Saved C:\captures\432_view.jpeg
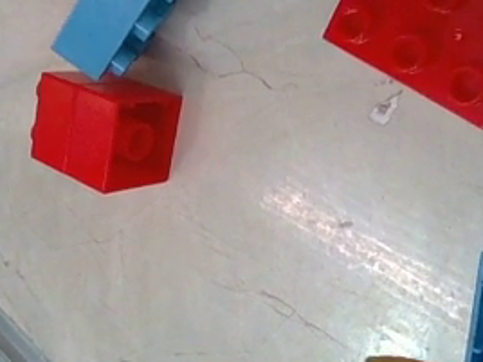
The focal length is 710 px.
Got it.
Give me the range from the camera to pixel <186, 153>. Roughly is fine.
I'd estimate 0.24 m.
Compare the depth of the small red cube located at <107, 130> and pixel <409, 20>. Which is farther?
I think the small red cube located at <107, 130>.
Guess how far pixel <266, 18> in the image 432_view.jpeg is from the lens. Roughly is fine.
The camera is 0.22 m from pixel <266, 18> in the image 432_view.jpeg.
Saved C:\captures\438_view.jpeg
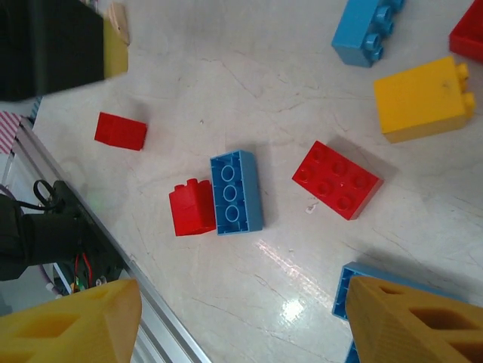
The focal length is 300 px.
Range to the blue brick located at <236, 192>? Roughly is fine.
Roughly 0.23 m.
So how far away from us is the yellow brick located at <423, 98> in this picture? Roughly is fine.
0.15 m from the camera.
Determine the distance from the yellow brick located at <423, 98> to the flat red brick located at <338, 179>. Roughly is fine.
Straight line: 0.06 m.
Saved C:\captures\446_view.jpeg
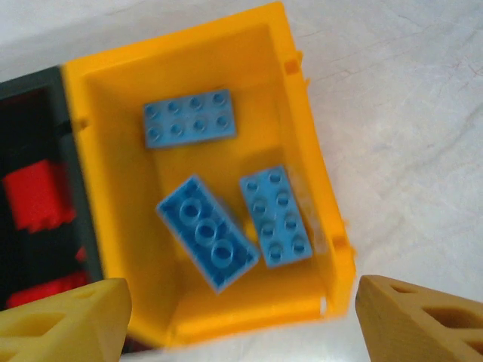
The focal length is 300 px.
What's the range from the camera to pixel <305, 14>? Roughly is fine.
About 0.22 m from the camera.
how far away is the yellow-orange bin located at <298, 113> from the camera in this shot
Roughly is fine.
Roughly 0.14 m.
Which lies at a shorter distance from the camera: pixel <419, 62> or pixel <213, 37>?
Pixel <213, 37>, it seems.
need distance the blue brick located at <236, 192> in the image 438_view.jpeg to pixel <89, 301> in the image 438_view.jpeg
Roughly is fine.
Looks like 0.16 m.
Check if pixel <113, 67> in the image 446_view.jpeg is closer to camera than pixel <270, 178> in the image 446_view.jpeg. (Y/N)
Y
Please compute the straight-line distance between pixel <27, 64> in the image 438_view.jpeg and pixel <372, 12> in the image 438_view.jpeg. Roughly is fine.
It's about 0.19 m.
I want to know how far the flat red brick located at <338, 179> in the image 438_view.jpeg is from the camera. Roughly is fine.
About 0.19 m.
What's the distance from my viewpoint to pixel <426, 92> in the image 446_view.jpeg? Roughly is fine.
I'd estimate 0.21 m.
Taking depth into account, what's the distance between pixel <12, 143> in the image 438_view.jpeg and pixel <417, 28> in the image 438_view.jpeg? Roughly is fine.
Close to 0.68 m.
